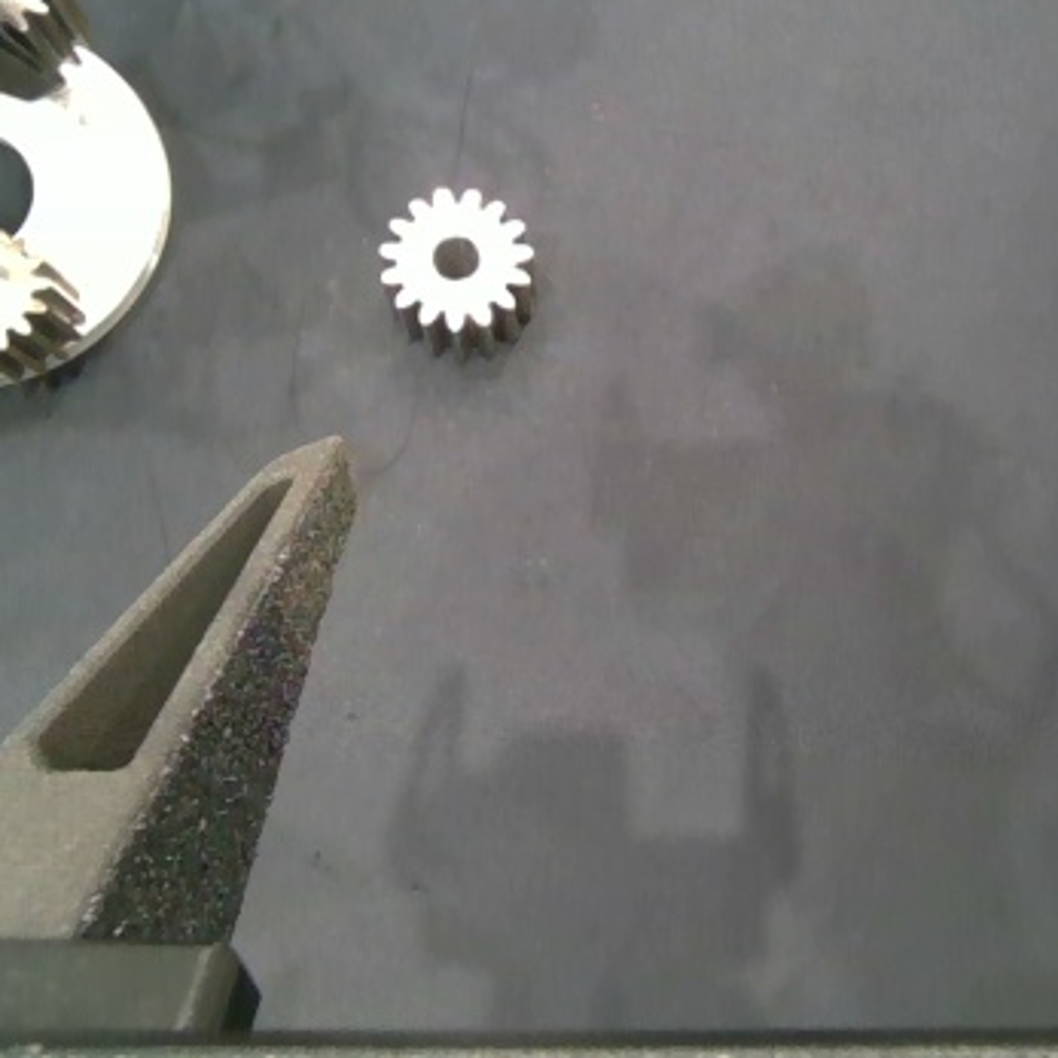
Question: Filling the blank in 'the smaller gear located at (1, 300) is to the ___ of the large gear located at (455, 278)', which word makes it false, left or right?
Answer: right

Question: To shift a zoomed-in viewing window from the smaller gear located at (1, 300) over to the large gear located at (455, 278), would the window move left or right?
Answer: right

